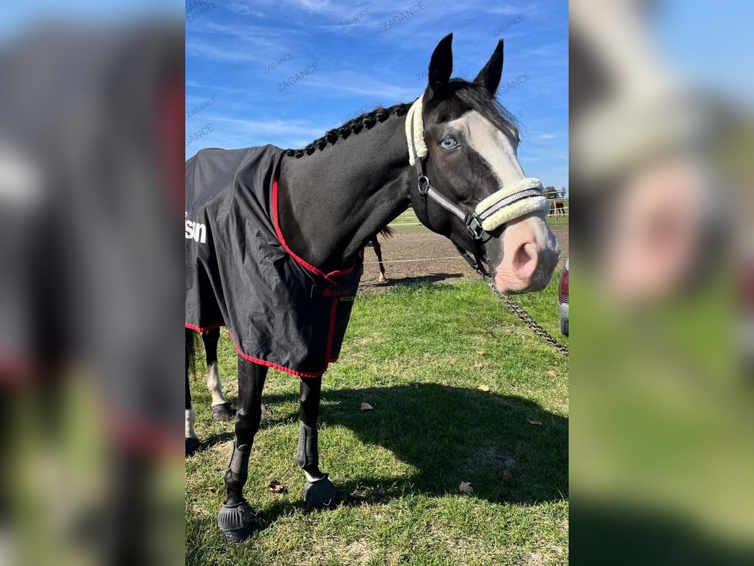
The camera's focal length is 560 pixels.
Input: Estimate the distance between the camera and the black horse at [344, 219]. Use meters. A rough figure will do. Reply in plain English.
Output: The camera sees the black horse at [344, 219] at a depth of 2.1 m.
